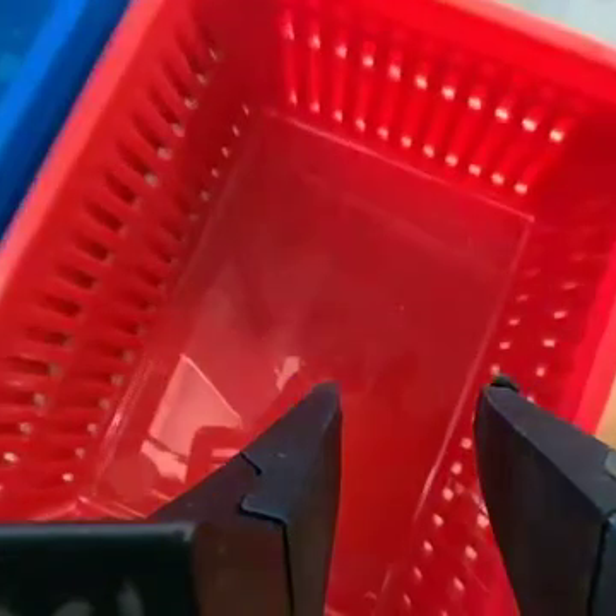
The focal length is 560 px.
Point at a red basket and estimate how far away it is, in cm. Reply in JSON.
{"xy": [351, 197], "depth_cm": 20.0}
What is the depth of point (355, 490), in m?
0.186
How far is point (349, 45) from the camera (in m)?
0.165
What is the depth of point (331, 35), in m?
0.165
